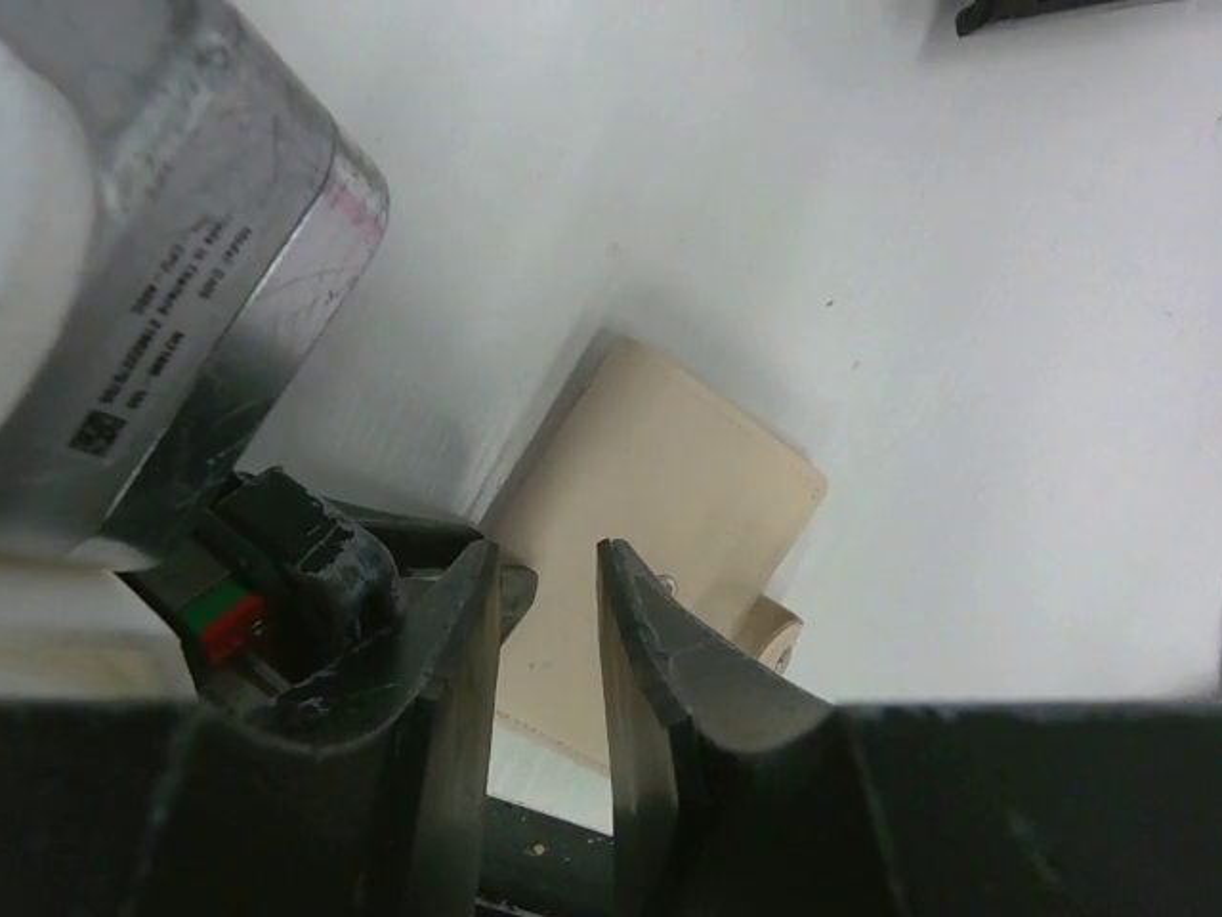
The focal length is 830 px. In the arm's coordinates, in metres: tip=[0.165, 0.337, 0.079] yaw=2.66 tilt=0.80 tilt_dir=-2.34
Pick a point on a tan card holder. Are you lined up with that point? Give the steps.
Tan card holder: at (661, 472)
Going straight down, the gripper lands at: (470, 490)
Error right in the picture: about 0.048 m
Error up in the picture: about 0.005 m
Picture right, in the arm's axes = (cos(yaw), sin(yaw)) = (cos(2.66), sin(2.66)) = (-0.886, 0.463)
Picture up, in the arm's axes = (-sin(yaw), cos(yaw)) = (-0.463, -0.886)
Move = error right * picture right + error up * picture up = 0.048 * (-0.886, 0.463) + 0.005 * (-0.463, -0.886) = (-0.045, 0.018) m
Target = tip + move = (0.165, 0.337) + (-0.045, 0.018) = (0.120, 0.355) m
Length of the move = sqrt((-0.045)^2 + 0.018^2) = 0.048 m
Lined up (within 0.02 m)? 0.048 >= 0.02, so no
